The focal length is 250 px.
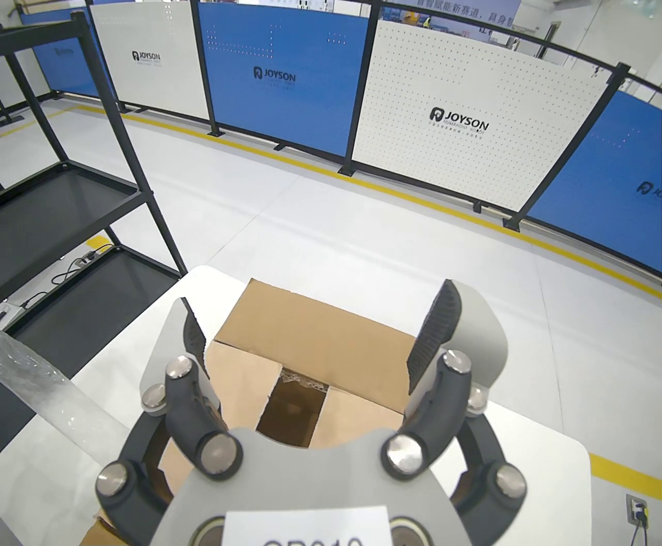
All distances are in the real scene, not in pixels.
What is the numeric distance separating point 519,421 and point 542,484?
10.8 centimetres

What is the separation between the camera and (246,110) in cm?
223.7

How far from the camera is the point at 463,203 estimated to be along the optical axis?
2.11 metres

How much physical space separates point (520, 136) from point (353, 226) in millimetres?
1335

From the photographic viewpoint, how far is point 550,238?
6.450 ft

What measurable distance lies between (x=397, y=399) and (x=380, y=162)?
2.17 meters

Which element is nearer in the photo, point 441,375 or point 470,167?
point 441,375

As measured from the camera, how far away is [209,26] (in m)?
1.82

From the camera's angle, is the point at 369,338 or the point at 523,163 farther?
the point at 523,163

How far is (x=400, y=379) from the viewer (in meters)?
0.35

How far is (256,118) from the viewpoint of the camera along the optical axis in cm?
225.2

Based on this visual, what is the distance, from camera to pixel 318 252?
154.0 cm

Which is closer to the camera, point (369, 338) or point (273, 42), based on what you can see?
point (369, 338)

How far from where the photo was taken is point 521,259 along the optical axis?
1750 millimetres

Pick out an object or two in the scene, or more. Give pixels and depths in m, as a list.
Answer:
- black rack (51,206): 0.568 m

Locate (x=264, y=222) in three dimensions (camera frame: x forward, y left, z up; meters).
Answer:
(1.667, 0.375, 0.375)

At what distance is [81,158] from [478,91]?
10.032ft

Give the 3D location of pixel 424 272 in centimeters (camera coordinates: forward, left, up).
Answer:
(154.1, -65.2, 3.3)
